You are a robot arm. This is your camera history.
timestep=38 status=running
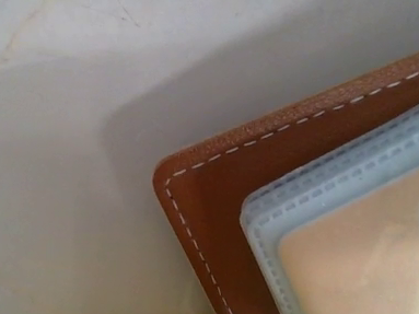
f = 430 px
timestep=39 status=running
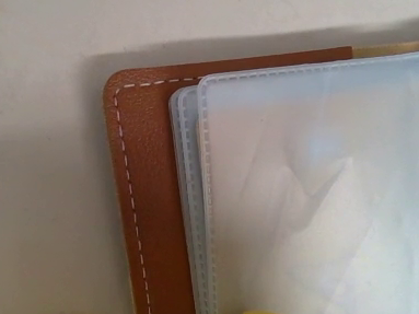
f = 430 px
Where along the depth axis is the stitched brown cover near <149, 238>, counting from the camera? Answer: About 9.0 cm
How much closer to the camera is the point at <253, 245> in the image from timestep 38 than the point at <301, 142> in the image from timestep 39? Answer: 2.0 cm
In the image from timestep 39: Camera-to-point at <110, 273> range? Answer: About 9.1 cm
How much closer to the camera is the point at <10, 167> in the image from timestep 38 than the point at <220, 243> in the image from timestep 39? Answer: 2.4 cm
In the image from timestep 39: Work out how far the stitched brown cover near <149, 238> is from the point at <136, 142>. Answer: About 2.1 cm
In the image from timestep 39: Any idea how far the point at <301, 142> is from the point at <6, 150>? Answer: About 6.4 cm
